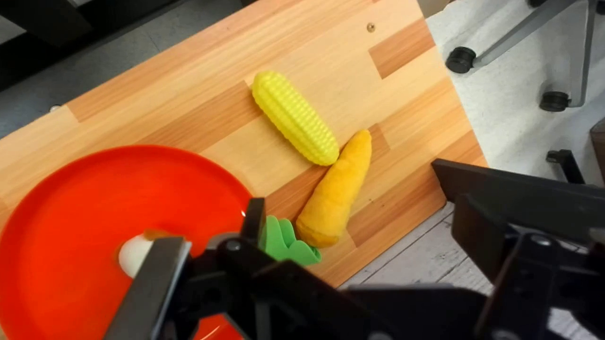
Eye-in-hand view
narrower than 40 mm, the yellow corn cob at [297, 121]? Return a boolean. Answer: True
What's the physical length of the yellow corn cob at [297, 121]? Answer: I'd say 9.0 cm.
